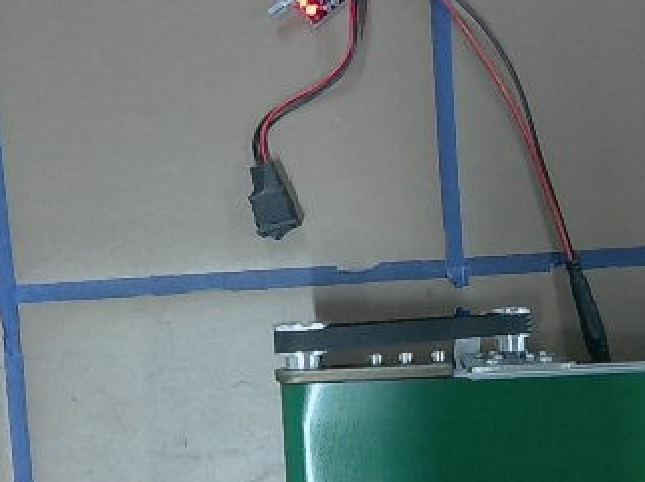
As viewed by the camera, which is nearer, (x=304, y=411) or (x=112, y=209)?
(x=304, y=411)

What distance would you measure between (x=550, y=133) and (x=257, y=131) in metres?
0.152

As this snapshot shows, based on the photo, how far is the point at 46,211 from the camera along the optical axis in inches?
19.62

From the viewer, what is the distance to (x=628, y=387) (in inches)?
15.73

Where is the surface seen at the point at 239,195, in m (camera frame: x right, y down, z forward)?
(-0.043, -0.023, 0.489)

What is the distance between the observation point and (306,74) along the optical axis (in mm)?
487

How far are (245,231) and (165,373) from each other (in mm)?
87

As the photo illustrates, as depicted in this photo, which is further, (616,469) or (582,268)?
(582,268)

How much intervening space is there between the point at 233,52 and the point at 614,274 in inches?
9.00

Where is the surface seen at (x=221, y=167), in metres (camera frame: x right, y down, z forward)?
(-0.052, -0.038, 0.490)

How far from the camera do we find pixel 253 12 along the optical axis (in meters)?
0.490

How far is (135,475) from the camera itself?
49.3cm

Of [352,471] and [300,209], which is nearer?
[352,471]

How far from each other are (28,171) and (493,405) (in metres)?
0.272

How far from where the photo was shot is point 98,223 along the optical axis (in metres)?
0.496

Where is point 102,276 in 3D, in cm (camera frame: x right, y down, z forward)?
(-11.6, 1.9, 49.5)

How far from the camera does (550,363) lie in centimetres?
41.2

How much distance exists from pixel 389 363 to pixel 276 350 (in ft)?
0.169

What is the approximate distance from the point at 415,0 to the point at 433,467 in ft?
0.778

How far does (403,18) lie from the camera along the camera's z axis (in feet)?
1.585

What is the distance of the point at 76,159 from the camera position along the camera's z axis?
19.58 inches
